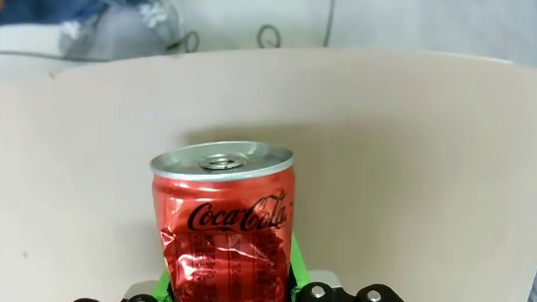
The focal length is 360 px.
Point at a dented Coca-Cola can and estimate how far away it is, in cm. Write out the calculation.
Location: (221, 256)
Opposite edges: (165, 262), (290, 254)
Size in pixels = √((290 − 165)² + (262 − 254)²) = 125 px
Actual size ≈ 4.2 cm
Depth = focal length × actual size / size in pixels = 360 × 4.2 / 125 = 12.1 cm
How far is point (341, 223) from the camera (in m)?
0.152
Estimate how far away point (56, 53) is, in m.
0.964
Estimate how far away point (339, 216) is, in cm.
15.1
